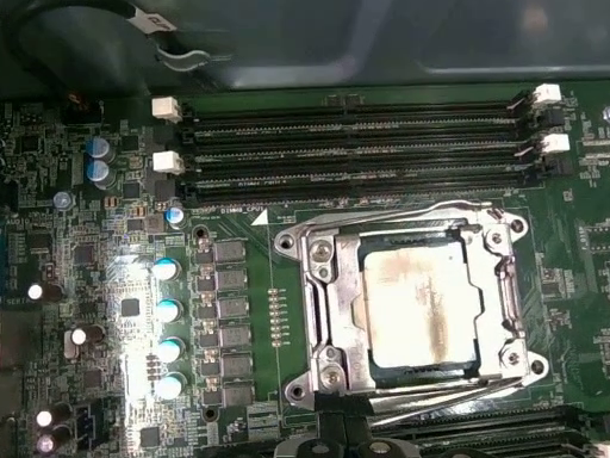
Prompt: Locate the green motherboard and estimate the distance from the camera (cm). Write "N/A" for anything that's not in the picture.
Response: <78, 242>, 17.9 centimeters

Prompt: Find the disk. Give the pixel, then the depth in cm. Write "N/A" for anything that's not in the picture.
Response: N/A

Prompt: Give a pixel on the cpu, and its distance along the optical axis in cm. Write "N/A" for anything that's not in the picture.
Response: <421, 304>, 17.7 centimeters

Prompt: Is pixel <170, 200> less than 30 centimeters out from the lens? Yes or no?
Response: Yes

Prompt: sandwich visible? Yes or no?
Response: No

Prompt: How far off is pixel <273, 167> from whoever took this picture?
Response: Depth: 18.8 centimeters.

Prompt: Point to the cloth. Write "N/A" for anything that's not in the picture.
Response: N/A

